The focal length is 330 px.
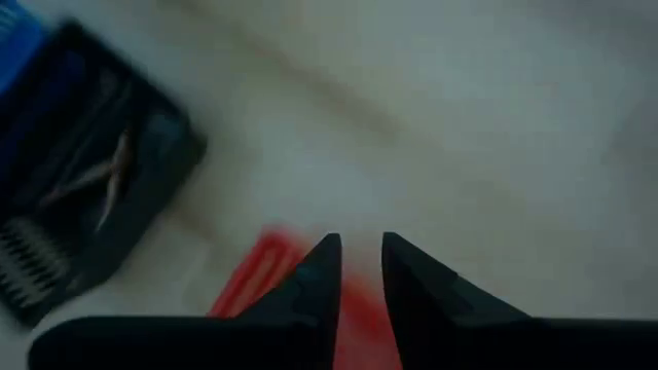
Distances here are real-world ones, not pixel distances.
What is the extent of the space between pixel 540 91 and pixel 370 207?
0.121 meters

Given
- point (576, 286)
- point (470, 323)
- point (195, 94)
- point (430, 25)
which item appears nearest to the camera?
point (470, 323)

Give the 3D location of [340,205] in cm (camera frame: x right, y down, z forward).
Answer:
(0.5, 1.2, 21.1)

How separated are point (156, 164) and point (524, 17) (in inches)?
9.22

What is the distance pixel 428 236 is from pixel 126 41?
0.265 meters

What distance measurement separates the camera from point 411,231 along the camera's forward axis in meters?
0.201

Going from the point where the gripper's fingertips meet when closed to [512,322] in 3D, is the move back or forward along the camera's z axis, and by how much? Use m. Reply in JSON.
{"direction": "back", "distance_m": 0.068}

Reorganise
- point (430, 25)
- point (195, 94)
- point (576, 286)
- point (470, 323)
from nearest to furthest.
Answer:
point (470, 323) < point (576, 286) < point (430, 25) < point (195, 94)

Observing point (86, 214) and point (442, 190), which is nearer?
point (442, 190)

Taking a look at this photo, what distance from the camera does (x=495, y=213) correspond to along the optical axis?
193 millimetres

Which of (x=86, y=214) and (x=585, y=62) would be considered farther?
(x=86, y=214)

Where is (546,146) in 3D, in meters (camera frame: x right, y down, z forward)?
(0.124, -0.023, 0.192)

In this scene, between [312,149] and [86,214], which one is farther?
[86,214]

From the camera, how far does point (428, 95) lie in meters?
0.208

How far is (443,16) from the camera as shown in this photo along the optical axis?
0.695 feet

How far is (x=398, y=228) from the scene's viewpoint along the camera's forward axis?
0.203m

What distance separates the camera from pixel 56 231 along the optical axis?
246 millimetres

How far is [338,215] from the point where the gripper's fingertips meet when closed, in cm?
10.2

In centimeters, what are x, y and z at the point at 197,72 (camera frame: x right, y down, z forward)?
(-9.7, -8.3, 24.2)

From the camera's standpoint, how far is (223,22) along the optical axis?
24.2cm

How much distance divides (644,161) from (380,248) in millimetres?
152

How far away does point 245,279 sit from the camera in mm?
164

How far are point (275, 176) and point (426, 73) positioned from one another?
4.60 inches

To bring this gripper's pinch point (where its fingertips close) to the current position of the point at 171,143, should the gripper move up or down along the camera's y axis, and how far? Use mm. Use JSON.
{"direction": "up", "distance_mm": 42}

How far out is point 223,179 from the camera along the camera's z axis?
0.229m

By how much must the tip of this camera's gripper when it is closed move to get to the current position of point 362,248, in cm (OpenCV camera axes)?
(0.8, 2.0, 9.6)

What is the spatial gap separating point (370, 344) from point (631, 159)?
0.180m
